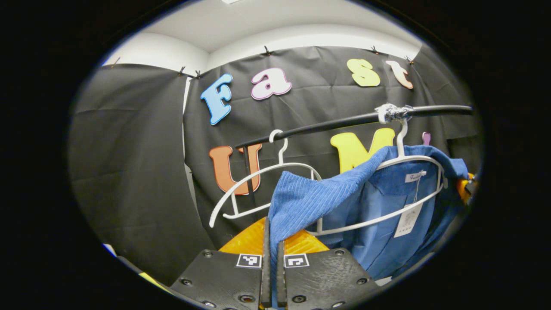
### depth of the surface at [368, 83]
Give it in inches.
18.9 inches

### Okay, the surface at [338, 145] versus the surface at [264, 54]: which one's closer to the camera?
The surface at [338, 145]

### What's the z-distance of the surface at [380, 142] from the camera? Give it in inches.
18.9 inches

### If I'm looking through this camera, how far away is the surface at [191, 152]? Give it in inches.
27.9 inches

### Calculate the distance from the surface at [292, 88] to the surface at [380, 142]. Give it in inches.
19.5 inches

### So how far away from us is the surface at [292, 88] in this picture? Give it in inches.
22.8 inches

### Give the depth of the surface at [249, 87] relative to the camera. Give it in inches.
25.0 inches

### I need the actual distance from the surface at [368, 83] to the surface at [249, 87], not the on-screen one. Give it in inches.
24.6 inches

